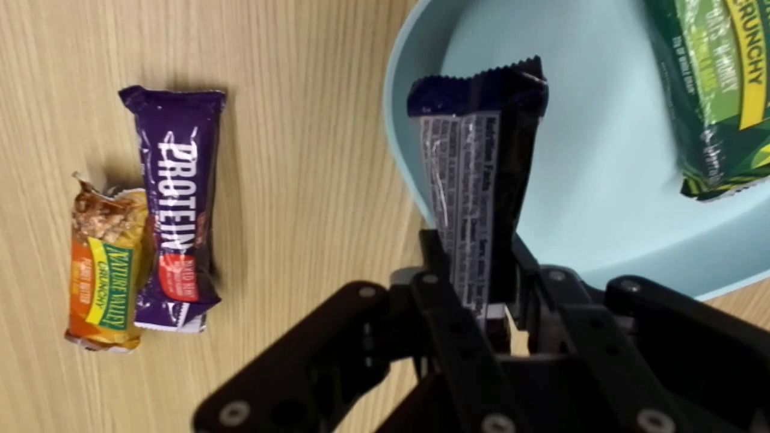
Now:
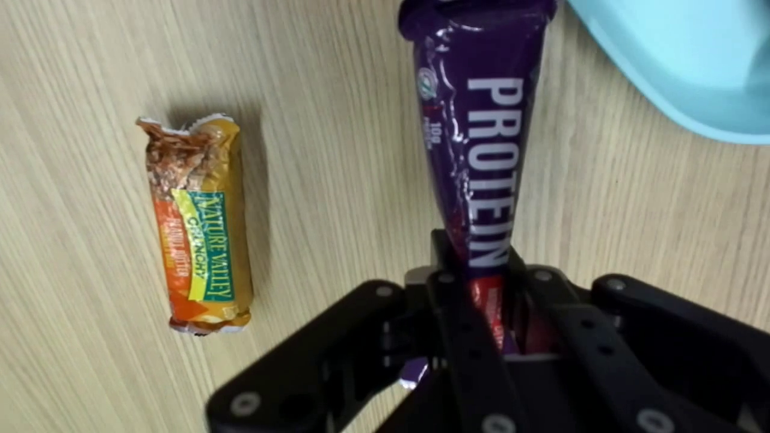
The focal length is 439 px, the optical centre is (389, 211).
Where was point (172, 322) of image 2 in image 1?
[67, 333]
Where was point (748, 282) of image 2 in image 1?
hidden
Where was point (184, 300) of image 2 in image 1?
[81, 320]
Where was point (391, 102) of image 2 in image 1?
[289, 210]
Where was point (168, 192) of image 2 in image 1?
[86, 238]
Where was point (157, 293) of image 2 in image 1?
[63, 301]
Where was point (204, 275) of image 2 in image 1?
[103, 306]
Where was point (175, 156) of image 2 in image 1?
[99, 211]
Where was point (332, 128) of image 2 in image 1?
[239, 216]
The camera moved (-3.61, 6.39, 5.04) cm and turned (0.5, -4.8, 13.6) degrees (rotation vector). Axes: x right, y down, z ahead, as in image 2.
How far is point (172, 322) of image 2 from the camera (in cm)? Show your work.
Match in image 1: (67, 333)
Lens distortion: small
Without the rotation = (67, 333) rotated by (-0.5, 4.8, -13.6) degrees = (155, 395)
Parallax in y = 395 - 322 = 73 px
Pixels from centre = 395 - 211 = 184 px
Depth = (focal length * move down - pixels from centre * move ahead) / parallax = (439 * 6.39 - 184 * 5.04) / 73 = (2805.21 - 927.36) / 73 = 1877.85 / 73 = 25.7 cm
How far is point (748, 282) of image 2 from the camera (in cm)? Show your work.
Match in image 1: hidden, so can't triangulate
Estimated depth ≈ 23.1 cm
